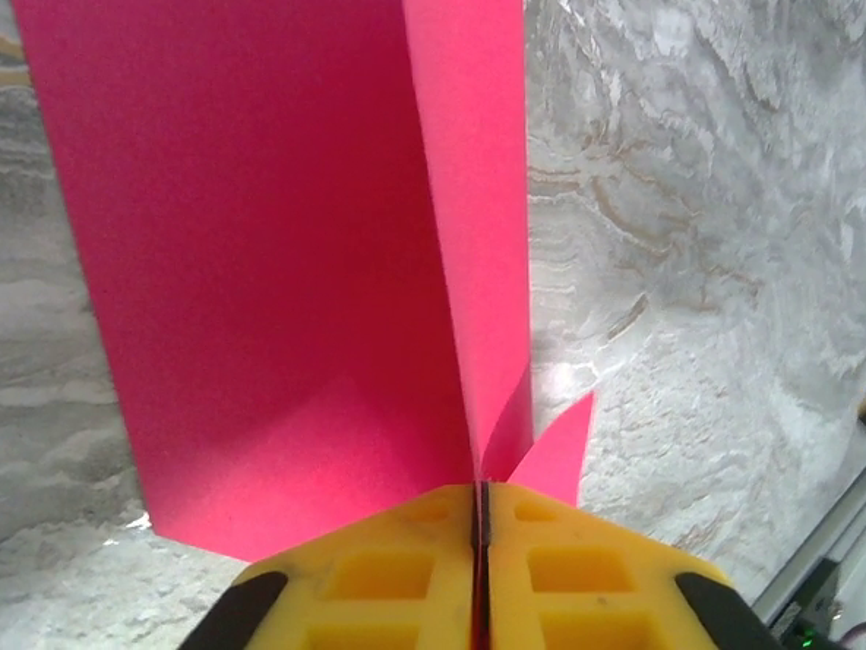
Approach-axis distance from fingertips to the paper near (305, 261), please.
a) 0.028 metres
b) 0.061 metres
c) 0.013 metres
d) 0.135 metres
a)
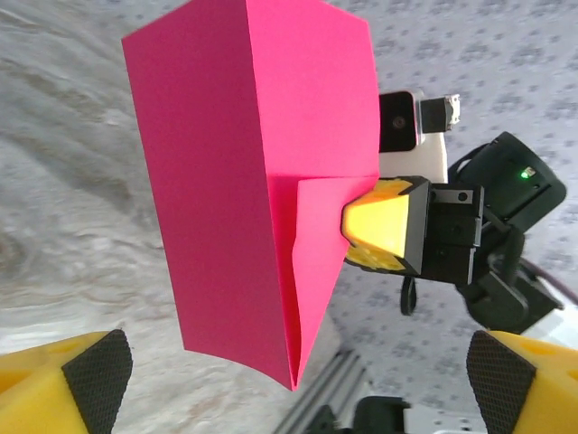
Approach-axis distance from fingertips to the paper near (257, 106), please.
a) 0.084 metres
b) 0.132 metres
a)
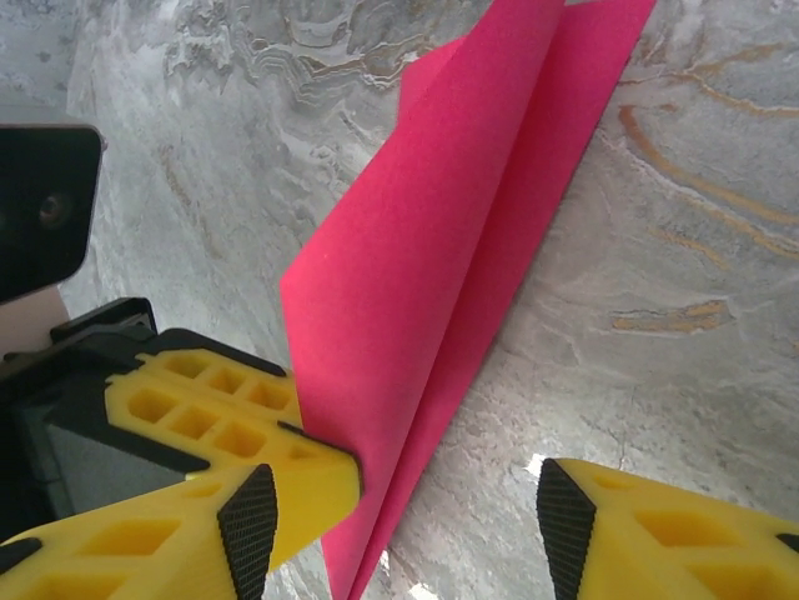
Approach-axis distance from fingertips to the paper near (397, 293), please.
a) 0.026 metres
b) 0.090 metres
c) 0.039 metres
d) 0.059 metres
a)
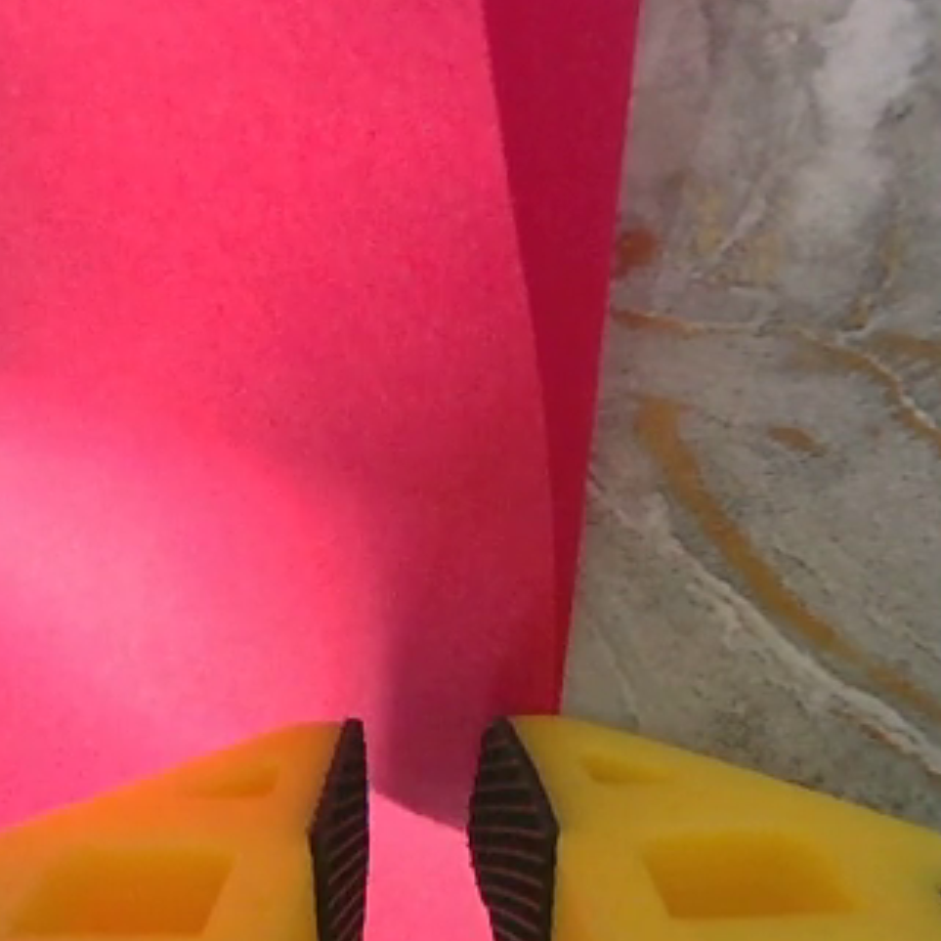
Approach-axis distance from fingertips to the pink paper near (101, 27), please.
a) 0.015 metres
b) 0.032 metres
a)
